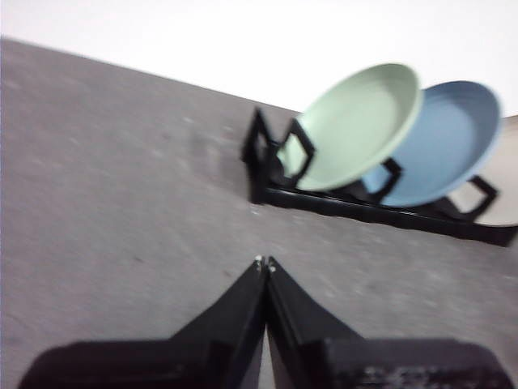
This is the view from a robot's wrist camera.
Prompt: L/R offset to the green plate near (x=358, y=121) from the tips? I need it in millimetres.
Response: Right by 120 mm.

Prompt: Is the green plate still farther away than 700 mm along the line the tool tip is pointing? (yes/no)
Response: No.

